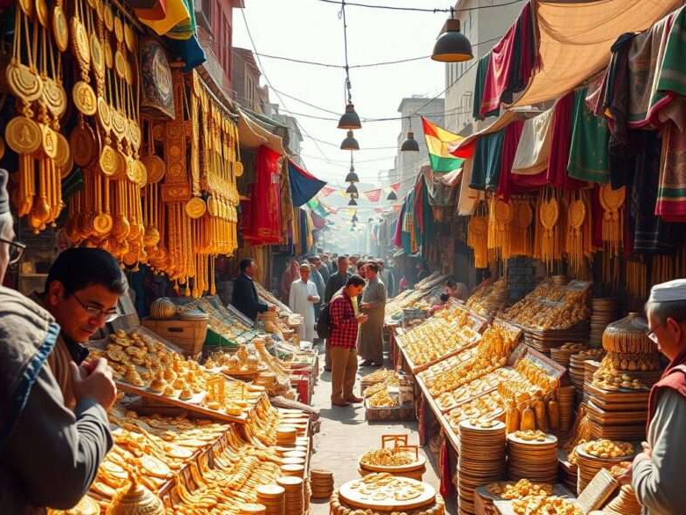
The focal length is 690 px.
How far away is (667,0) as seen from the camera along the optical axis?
399 centimetres

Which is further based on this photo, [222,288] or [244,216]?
[222,288]

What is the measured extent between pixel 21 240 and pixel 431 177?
7801 mm

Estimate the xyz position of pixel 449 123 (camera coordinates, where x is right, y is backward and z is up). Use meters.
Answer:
(3.79, -24.34, 4.73)

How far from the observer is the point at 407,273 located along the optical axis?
24365mm

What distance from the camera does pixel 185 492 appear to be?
3.12 meters

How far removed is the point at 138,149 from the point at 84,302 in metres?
1.22

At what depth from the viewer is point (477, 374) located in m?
6.04

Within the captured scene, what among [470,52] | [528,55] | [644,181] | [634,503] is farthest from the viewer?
[470,52]

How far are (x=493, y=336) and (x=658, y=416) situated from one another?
434cm

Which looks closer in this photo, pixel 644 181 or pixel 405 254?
pixel 644 181

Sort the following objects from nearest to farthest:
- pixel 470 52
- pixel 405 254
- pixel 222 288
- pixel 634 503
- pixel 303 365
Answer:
pixel 634 503 → pixel 470 52 → pixel 303 365 → pixel 222 288 → pixel 405 254

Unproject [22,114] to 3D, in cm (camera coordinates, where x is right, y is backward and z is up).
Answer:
(-95, -208, 42)

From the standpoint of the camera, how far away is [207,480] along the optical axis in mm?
3416

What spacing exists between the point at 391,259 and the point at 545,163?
101 ft

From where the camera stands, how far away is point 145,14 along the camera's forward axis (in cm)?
259

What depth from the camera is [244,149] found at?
260 inches

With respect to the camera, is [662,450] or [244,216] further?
[244,216]

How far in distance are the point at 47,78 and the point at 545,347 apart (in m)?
4.26

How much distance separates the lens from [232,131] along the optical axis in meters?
4.66

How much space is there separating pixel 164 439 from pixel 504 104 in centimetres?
360

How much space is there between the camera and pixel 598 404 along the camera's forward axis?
13.7ft

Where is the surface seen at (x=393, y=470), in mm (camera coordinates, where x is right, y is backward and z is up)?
(316, -4293, -1326)
